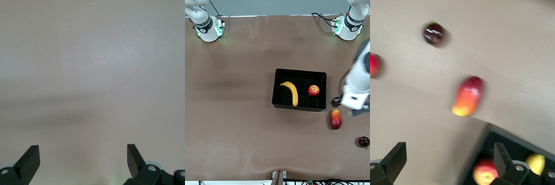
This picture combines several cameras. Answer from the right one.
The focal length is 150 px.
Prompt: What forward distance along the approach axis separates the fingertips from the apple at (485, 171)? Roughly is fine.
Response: About 0.22 metres.

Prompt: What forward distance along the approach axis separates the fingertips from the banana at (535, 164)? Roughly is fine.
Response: About 0.23 metres.

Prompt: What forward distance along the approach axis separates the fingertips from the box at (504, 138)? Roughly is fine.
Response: About 0.28 metres.

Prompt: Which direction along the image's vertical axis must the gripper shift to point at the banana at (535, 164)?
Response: Should be down.

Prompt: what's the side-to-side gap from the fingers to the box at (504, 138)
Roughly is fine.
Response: Roughly 0.15 metres right.

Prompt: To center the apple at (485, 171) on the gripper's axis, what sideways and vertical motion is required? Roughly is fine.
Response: 0.08 metres right and 0.17 metres down.

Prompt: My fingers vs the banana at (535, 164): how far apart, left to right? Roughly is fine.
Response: I'd say 0.22 metres right.

